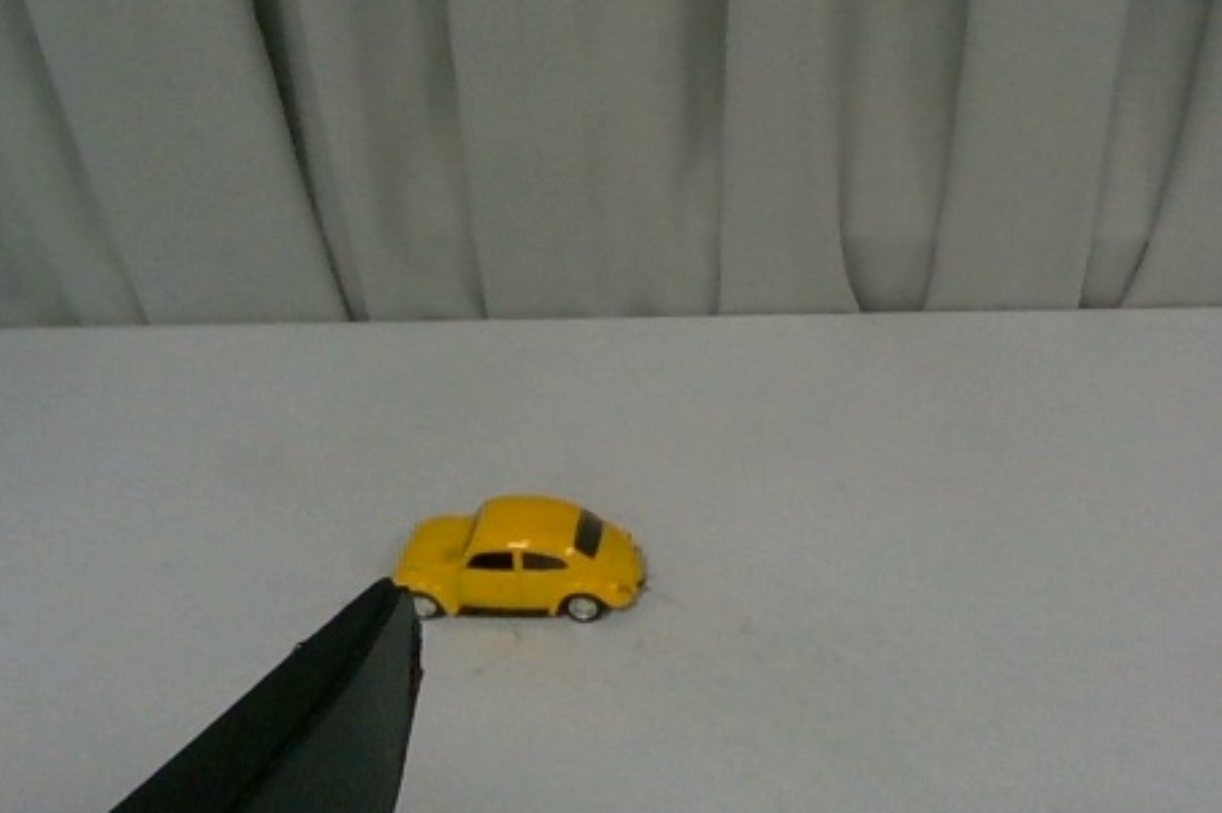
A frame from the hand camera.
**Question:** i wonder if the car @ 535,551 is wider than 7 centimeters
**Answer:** No

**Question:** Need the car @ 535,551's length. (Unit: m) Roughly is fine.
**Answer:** Roughly 0.10 meters

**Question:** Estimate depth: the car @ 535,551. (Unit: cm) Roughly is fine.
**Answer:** Roughly 41 centimeters

